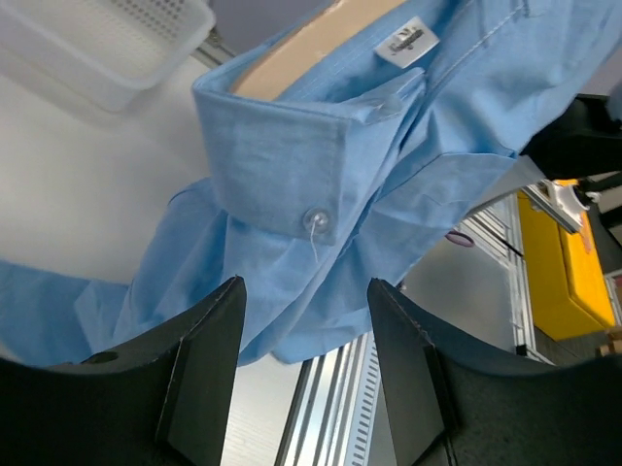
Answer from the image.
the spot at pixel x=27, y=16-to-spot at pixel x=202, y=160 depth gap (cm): 18.0
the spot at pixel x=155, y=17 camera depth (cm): 64.7
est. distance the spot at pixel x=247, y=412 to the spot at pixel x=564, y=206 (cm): 134.9
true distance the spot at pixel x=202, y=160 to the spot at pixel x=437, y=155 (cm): 43.3
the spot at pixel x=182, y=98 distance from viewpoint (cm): 64.9
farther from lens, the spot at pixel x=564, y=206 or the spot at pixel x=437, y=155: spot at pixel x=564, y=206
